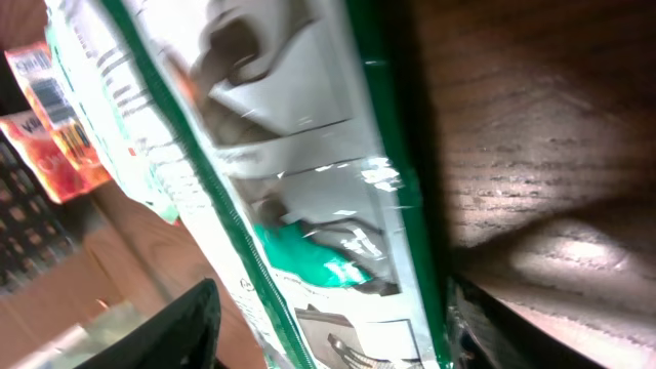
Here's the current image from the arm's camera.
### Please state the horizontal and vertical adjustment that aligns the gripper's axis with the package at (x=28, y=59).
left 6.8 inches / up 2.2 inches

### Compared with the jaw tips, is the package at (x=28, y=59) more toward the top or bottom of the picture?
top

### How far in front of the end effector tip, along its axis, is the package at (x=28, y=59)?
5.1 inches

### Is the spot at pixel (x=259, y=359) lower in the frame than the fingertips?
yes

